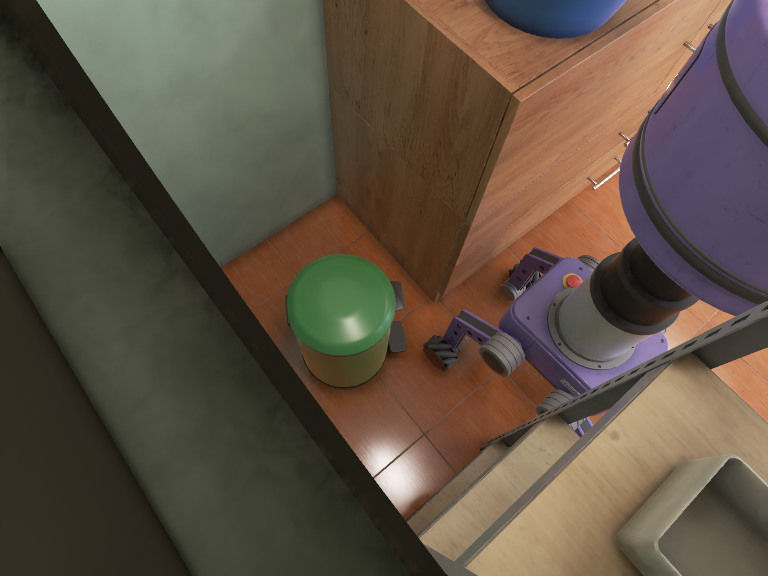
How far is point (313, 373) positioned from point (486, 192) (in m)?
0.710

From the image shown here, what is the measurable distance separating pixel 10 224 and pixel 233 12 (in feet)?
2.141

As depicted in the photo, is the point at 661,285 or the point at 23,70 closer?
the point at 23,70

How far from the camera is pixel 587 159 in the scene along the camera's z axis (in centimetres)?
133.3

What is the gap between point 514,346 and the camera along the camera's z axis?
1.122 meters

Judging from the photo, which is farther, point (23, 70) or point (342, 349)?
point (342, 349)

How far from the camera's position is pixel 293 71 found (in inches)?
44.33

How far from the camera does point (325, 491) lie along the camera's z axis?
14.74 inches

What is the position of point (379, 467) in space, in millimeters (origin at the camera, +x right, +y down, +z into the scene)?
(-12, 482, 1326)

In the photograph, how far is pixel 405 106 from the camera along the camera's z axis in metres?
1.008

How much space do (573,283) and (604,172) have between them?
715 millimetres

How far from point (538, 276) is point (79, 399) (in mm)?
1313

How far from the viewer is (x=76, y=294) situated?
0.429 meters

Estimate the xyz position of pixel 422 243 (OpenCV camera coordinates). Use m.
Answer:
(0.104, -0.120, 1.335)

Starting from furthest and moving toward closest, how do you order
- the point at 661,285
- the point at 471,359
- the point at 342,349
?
the point at 471,359 > the point at 342,349 > the point at 661,285

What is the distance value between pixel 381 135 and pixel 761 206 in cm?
83.7

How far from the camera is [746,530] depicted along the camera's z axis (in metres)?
0.469

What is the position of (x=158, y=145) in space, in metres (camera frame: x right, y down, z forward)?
(-0.472, -0.298, 1.034)

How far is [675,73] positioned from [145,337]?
1389 mm

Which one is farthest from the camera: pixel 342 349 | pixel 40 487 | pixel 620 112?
pixel 620 112

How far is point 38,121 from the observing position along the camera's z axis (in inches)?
19.73

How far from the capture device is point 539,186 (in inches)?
47.68

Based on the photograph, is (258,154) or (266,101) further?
(258,154)
